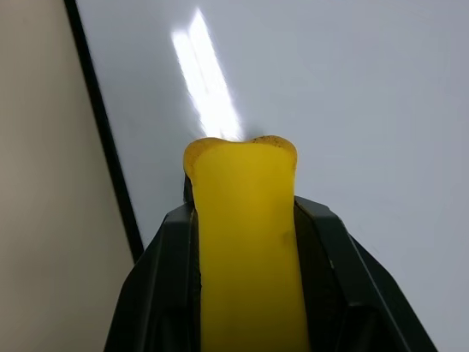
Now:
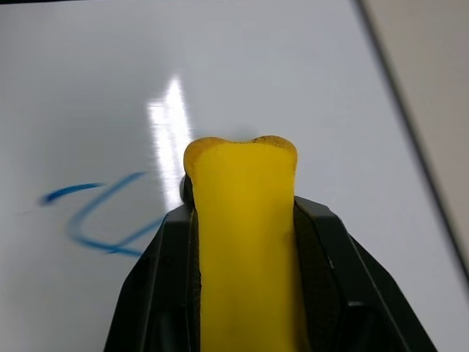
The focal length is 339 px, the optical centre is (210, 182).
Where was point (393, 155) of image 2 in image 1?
out of view
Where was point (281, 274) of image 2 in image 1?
moved
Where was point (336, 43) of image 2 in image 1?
out of view
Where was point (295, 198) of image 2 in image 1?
on the gripper
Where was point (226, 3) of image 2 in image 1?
out of view
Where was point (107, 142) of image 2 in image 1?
out of view
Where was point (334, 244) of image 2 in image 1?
on the gripper
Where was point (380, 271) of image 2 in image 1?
on the gripper
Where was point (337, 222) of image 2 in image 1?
on the gripper
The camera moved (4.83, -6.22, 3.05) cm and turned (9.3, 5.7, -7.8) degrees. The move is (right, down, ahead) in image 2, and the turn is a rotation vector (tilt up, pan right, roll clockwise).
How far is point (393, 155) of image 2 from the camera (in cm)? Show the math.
In image 1: out of view, so can't triangulate
Depth by eye ≈ 13.4 cm
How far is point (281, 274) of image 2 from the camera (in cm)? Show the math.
In image 1: it moved, so can't triangulate
Depth by eye ≈ 8.5 cm
